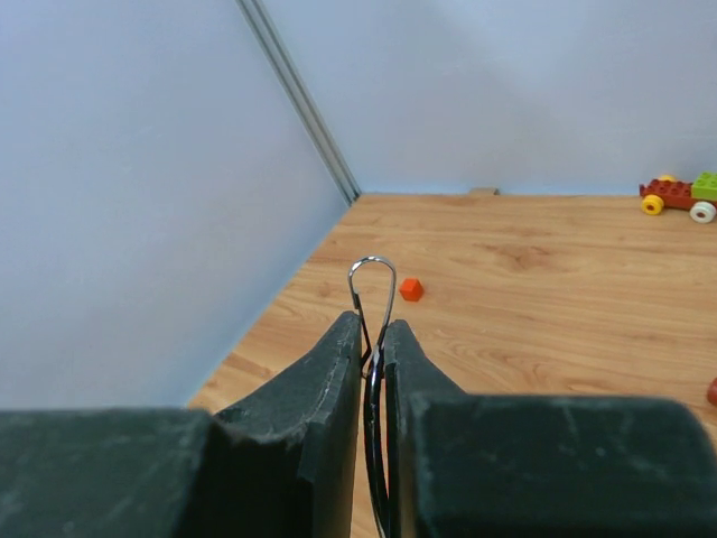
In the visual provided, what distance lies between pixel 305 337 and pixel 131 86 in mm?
469

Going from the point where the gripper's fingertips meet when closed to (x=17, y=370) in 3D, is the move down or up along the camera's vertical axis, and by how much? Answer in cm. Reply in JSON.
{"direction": "down", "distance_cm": 12.2}

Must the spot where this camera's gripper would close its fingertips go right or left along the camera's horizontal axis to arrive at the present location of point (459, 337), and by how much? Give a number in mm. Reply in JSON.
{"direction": "right", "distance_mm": 134}

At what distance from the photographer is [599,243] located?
25.84 inches

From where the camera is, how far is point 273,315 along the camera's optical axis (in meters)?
0.869

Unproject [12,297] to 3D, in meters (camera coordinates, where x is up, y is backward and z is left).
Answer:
(-0.038, -0.676, 0.463)

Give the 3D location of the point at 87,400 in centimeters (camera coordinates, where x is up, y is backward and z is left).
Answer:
(-20.0, -75.7, 40.9)

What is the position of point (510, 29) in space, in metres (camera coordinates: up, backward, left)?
(0.330, -0.644, -0.210)

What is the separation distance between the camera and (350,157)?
3.372ft

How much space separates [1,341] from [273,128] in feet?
1.821

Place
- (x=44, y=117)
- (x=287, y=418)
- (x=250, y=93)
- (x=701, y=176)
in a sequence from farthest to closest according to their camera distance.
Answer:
(x=250, y=93) > (x=44, y=117) > (x=701, y=176) > (x=287, y=418)

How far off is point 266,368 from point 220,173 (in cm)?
35.5

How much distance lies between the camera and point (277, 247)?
0.979 meters

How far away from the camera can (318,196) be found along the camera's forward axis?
41.08 inches

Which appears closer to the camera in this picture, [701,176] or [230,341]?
[701,176]

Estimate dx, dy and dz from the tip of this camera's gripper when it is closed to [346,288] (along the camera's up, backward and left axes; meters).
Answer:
(-0.017, -0.687, 0.023)

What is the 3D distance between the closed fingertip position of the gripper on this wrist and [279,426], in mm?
82

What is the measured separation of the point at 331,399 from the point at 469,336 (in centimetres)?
58.4

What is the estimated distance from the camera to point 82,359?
0.746m

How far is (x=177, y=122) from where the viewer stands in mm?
808

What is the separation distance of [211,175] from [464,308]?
1.636ft

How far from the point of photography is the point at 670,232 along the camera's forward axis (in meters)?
0.614

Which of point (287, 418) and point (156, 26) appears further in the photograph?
point (156, 26)

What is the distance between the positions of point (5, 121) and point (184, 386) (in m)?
0.477

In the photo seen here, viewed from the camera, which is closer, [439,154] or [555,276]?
[555,276]

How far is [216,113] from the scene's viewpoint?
0.855m

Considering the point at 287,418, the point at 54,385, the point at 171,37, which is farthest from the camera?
the point at 171,37
